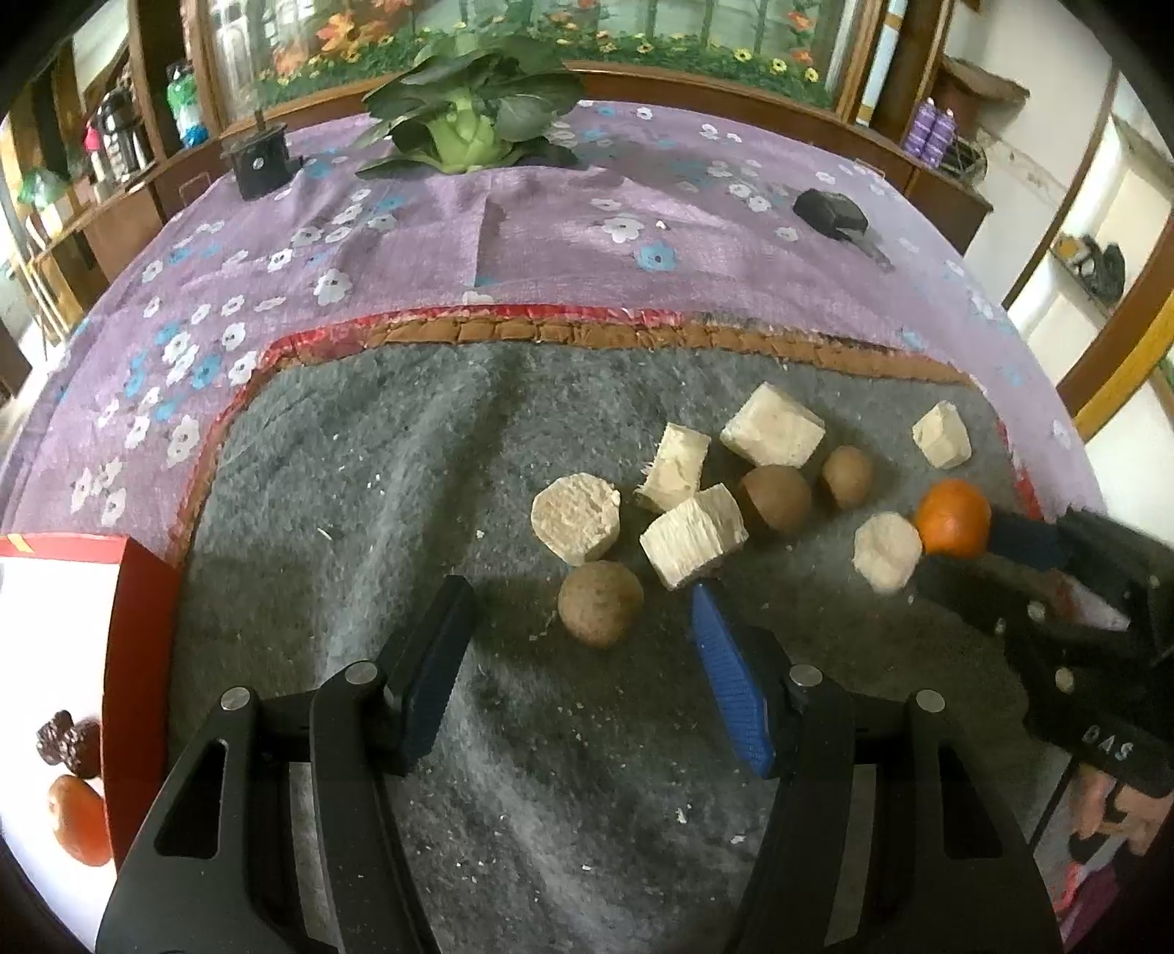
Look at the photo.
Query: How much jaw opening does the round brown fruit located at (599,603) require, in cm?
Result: ~2.0 centimeters
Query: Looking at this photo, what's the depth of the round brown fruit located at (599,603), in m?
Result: ~0.104 meters
